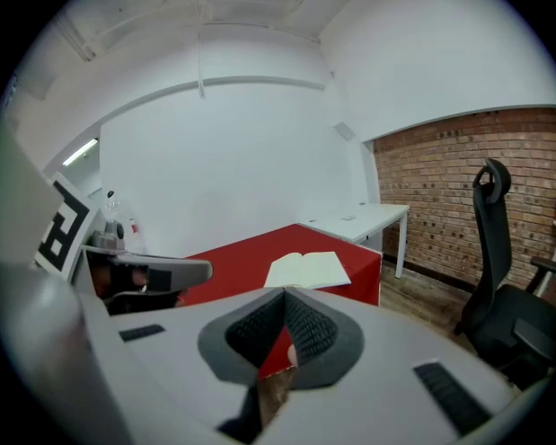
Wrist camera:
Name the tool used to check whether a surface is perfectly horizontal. A spirit level
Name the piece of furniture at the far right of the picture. It is a black office chair with armrests and a headrest.
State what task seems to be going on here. Possibly handling an open book on a table
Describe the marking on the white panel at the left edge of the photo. A black and white square marker pattern
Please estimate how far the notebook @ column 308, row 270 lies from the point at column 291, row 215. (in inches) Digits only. 28.9
